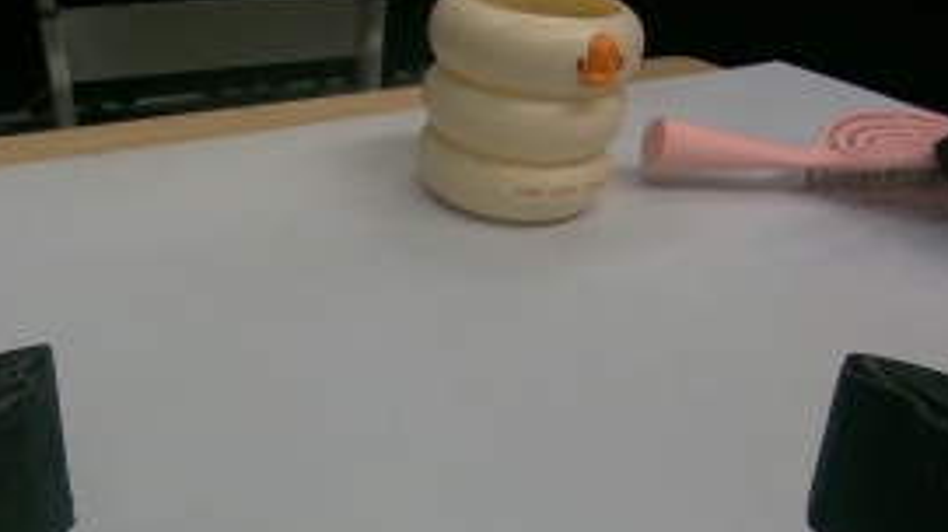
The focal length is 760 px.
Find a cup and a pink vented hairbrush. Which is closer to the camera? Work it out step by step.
Cup: pixel (533, 43), depth: about 33.2 cm
Pink vented hairbrush: pixel (869, 162), depth: about 42.5 cm
Compare the depths: 33.2 < 42.5
Closer: cup
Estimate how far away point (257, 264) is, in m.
0.340
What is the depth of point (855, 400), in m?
0.081
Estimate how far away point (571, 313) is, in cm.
32.5
